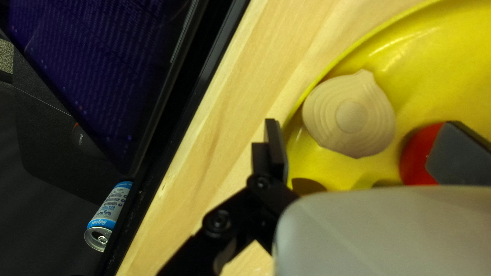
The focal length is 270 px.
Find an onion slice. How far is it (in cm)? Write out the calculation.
Pixel: (350, 115)
Endpoints: (329, 79), (369, 155)
Apparent size = sqrt((369 - 329)**2 + (155 - 79)**2) = 86 px
Physical size ~ 5.5 cm
Distance from the camera = focal length * physical size / apparent size = 270 * 5.5 / 86 = 17.3 cm
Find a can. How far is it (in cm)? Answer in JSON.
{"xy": [110, 214], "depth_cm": 44.2}
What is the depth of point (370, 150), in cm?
17.1
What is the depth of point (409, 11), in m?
0.15
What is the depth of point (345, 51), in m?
0.16
